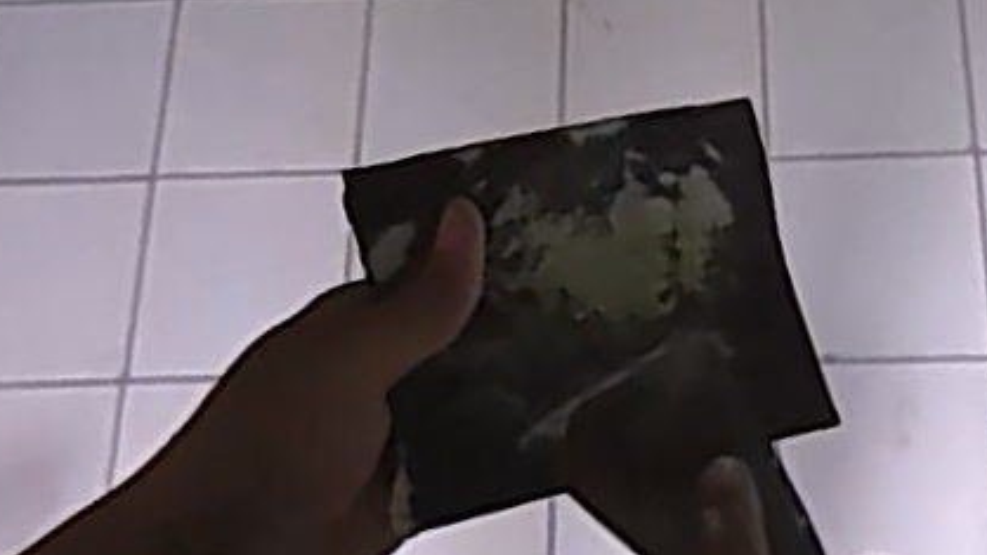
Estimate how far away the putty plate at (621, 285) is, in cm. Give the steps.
Endpoints: (390, 402), (799, 299)
True span: about 13.3 cm
Span in the image = sqrt((799 - 390)^2 + (402 - 299)^2) = 422 px
Focal length: about 1530 px
Depth = focal length * true span / span in the image = 1530 * 13.3 / 422 = 48.2 cm
